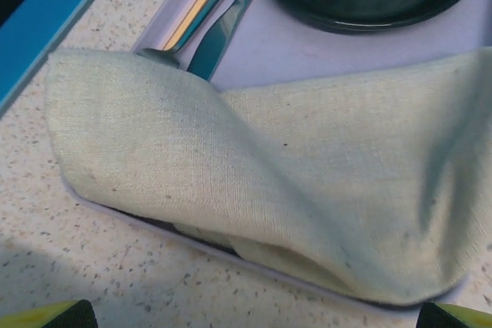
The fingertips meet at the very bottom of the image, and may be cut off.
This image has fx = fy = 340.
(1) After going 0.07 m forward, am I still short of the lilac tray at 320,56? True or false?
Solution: true
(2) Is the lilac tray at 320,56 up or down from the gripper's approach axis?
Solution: Move up.
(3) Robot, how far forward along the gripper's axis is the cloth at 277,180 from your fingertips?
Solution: Approx. 2.8 in.
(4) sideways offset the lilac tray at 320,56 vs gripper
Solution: It's 1.6 in to the right.
